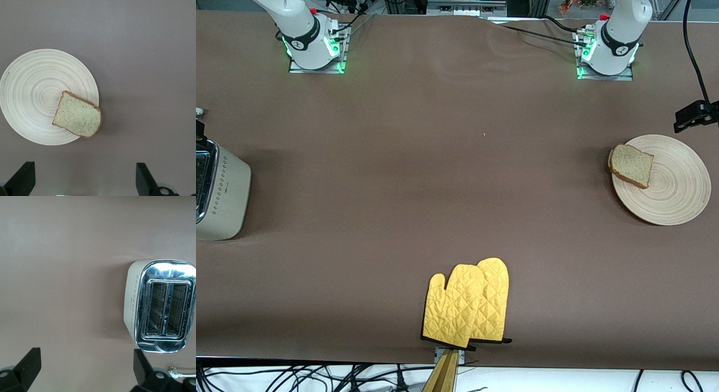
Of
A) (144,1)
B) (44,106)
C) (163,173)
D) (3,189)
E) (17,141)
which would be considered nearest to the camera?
(3,189)

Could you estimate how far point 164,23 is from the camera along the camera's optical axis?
19.68 inches

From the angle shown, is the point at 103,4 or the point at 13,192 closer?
the point at 13,192

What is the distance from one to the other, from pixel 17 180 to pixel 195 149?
25.13 inches

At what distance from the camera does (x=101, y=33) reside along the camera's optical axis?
1.655 feet

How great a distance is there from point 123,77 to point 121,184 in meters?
0.396

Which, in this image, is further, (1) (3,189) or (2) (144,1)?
(2) (144,1)

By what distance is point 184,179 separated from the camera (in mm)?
627

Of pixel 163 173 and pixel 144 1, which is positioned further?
pixel 163 173

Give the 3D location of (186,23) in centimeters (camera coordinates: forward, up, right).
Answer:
(50.0, 21.7, 26.0)

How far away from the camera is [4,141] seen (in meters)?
0.581

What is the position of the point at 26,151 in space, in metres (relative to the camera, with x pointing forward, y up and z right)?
(0.591, -0.188, -0.251)

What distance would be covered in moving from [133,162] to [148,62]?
0.350 metres

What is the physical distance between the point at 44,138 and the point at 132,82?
13.13 inches

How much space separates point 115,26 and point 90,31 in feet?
0.244

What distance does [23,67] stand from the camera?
0.496m

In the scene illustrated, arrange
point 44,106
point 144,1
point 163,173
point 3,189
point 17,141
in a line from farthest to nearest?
1. point 163,173
2. point 17,141
3. point 44,106
4. point 144,1
5. point 3,189

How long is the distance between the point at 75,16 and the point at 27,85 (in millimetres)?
247

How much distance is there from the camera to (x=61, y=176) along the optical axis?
61.6 cm

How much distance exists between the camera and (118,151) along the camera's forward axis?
59.5 centimetres

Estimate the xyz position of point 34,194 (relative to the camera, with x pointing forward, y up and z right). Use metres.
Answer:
(0.633, -0.367, -0.241)

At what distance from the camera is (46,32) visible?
0.501m

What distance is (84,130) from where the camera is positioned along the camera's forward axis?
0.514 m
